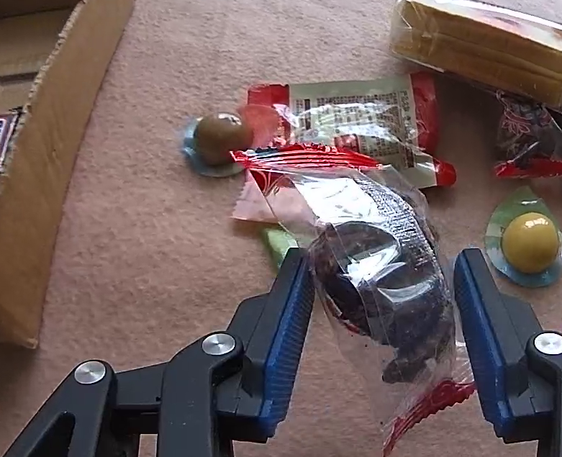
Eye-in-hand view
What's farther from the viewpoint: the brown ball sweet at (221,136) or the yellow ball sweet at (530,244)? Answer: brown ball sweet
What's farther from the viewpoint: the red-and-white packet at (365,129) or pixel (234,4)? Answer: pixel (234,4)
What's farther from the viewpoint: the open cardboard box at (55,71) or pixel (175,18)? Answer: pixel (175,18)
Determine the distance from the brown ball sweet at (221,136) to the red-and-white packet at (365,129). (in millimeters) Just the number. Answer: 70
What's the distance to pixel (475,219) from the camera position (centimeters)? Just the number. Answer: 19.4
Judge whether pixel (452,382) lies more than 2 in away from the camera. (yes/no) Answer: Yes.
